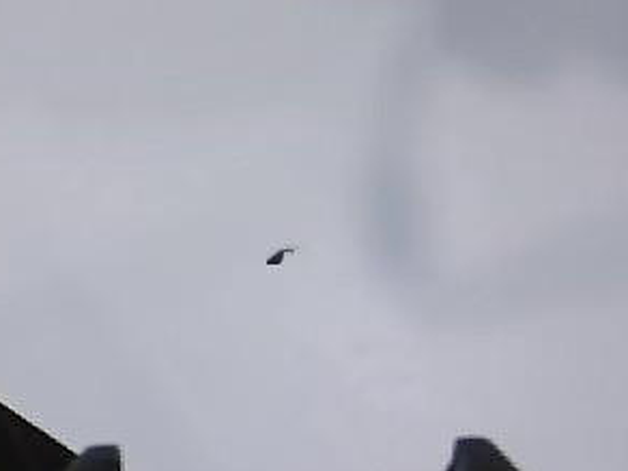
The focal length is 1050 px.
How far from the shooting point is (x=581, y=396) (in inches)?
11.56

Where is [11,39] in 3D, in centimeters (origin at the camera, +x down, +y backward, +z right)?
(-5.8, -31.3, -9.0)

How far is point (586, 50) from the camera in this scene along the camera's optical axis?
0.279 m

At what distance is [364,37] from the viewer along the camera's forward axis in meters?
0.291

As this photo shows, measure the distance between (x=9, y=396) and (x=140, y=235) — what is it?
0.070 m

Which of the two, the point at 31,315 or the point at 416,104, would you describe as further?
the point at 31,315

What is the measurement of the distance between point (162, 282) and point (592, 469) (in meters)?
0.135

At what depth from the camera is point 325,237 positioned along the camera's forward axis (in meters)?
0.302

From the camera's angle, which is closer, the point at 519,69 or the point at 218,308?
the point at 519,69

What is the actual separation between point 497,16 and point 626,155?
0.165 ft

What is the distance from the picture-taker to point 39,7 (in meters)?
0.310

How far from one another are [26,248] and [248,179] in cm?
7.5

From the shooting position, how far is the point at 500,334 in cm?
29.6

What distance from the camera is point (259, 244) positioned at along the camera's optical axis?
30.7 cm

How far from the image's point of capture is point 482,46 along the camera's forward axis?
0.284 metres

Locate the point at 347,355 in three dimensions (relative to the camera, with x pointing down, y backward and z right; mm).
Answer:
(35, -307, 10)

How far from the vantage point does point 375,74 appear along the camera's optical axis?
0.292 metres

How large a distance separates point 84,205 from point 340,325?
85 mm

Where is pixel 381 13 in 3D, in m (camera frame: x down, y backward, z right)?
(-0.060, -0.289, 0.018)
